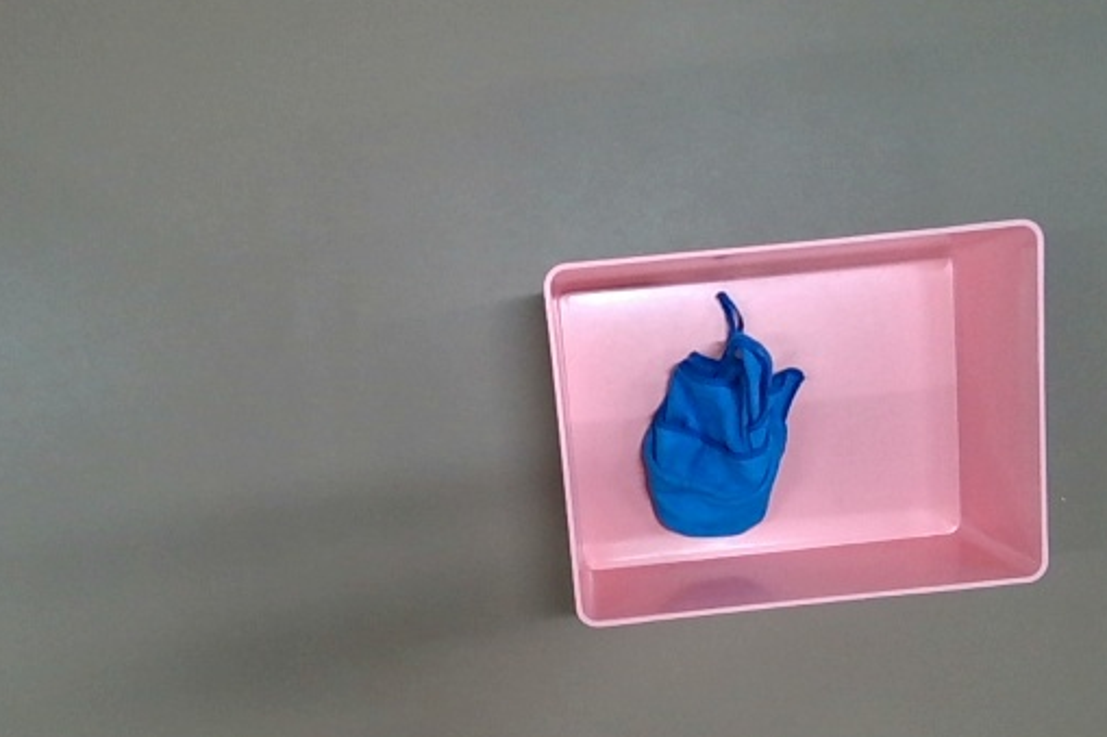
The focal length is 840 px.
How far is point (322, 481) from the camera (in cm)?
64.9
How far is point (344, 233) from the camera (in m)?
0.621
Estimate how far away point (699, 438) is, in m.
0.624
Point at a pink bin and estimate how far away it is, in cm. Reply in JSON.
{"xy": [914, 472], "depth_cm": 65.1}
